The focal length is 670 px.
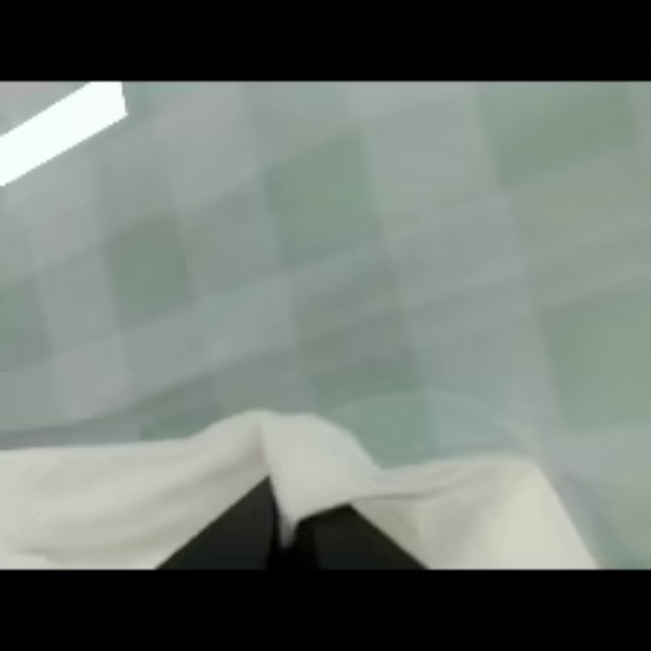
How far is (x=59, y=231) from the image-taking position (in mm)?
287

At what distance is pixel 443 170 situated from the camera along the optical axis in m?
0.211

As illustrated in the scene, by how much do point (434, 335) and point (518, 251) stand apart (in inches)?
1.40

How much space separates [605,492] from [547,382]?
35 millimetres

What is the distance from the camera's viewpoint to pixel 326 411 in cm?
23.0

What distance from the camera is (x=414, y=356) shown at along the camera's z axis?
0.215 meters

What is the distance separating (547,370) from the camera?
0.197 metres

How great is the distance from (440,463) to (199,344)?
3.94 inches

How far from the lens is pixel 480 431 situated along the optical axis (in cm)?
20.6

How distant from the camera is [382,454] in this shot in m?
0.220

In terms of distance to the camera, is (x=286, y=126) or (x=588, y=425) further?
(x=286, y=126)

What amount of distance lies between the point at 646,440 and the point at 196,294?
158 mm

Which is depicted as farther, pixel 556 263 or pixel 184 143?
pixel 184 143

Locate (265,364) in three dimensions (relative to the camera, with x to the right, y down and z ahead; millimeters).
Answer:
(-6, 1, 240)

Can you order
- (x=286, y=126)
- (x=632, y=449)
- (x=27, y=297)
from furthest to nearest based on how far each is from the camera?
1. (x=27, y=297)
2. (x=286, y=126)
3. (x=632, y=449)

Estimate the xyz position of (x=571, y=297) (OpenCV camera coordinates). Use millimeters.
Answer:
(84, -19, 194)

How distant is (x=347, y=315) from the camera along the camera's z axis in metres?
0.226

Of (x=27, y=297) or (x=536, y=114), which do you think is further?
(x=27, y=297)

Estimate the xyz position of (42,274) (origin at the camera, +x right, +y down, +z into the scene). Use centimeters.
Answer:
(-10.5, -3.9, 29.2)

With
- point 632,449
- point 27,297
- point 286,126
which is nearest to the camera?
point 632,449

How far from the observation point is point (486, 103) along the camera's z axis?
0.206m

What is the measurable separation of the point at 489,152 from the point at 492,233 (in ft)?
0.083

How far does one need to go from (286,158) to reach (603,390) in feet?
0.426
